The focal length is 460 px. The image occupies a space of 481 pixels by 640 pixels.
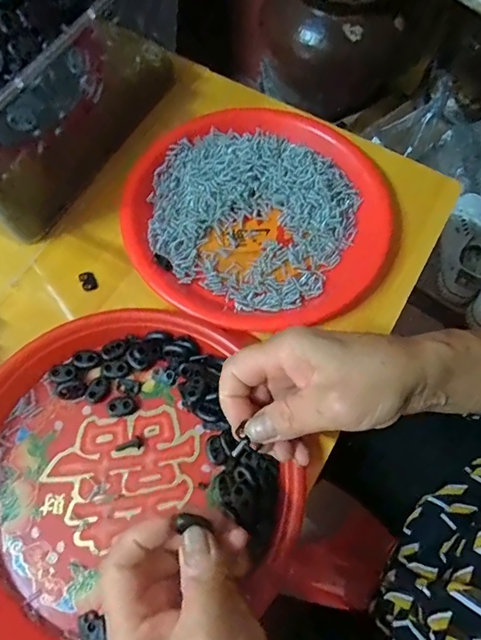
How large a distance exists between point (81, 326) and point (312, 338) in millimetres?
186

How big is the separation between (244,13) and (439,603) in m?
1.18

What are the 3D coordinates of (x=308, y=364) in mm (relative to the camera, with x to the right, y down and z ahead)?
(37, 24, 248)

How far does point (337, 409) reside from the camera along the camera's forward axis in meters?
0.23

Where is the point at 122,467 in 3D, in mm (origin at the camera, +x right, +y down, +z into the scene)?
(-85, 106, 330)

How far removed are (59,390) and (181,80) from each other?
343mm

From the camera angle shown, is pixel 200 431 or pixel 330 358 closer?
pixel 330 358

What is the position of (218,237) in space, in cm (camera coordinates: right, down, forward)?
(-2.0, -7.3, 40.7)

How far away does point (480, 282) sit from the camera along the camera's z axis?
87.4 centimetres

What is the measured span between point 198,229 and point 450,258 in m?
0.65

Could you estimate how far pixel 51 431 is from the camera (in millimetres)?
340

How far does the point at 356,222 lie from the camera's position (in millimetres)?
414

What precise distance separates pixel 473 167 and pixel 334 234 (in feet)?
2.61

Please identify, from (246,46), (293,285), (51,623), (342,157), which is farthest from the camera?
(246,46)

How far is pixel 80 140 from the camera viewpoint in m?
0.39

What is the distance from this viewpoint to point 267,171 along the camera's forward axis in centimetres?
41.7

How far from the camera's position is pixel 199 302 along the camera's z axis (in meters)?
0.37

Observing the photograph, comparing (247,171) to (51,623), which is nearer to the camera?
(51,623)

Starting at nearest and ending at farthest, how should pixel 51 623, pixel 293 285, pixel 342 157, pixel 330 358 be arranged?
pixel 330 358
pixel 51 623
pixel 293 285
pixel 342 157

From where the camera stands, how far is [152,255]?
38.6 centimetres

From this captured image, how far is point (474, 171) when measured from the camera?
1.01 meters

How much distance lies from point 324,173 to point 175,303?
184 mm
